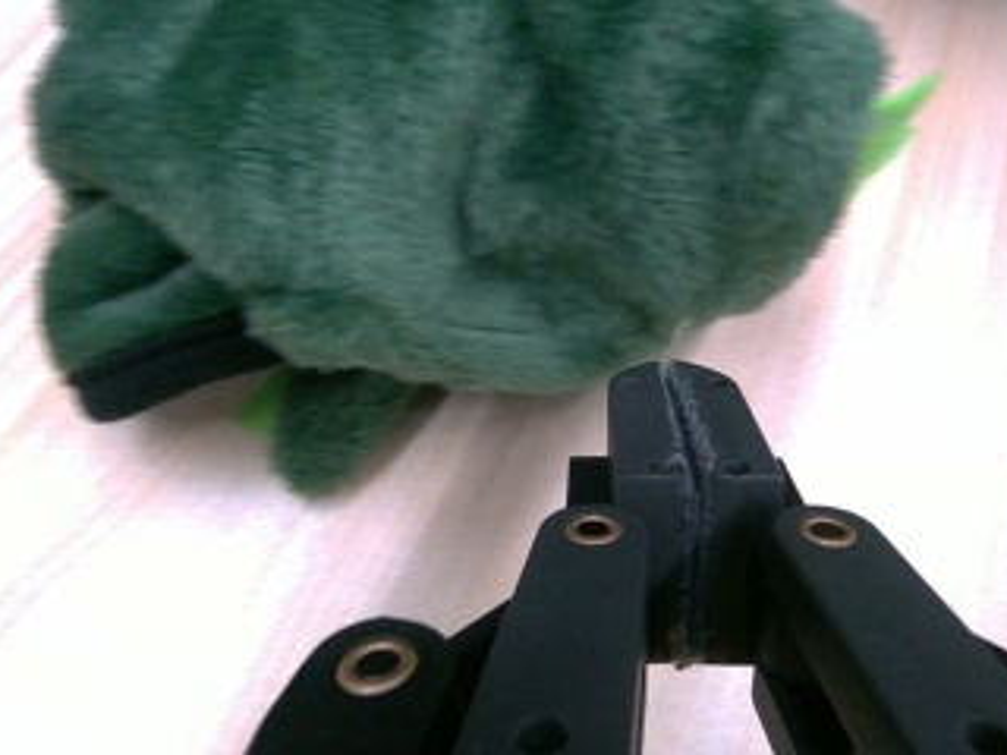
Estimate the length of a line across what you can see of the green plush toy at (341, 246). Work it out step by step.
Real size ≈ 12.3 cm
Edge pixels: (55, 246), (816, 246)
Size in pixels = 816 − 55 = 761 px
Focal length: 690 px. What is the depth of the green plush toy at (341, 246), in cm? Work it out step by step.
Distance = focal length × real size / size in pixels = 690 × 12.3 / 761 = 11.2 cm
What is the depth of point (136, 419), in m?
0.137
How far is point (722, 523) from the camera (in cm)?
7.9
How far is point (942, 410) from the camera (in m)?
0.164
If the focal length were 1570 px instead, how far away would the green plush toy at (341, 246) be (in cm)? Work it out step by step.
Distance = focal length × real size / size in pixels = 1570 × 12.3 / 761 = 25.4 cm
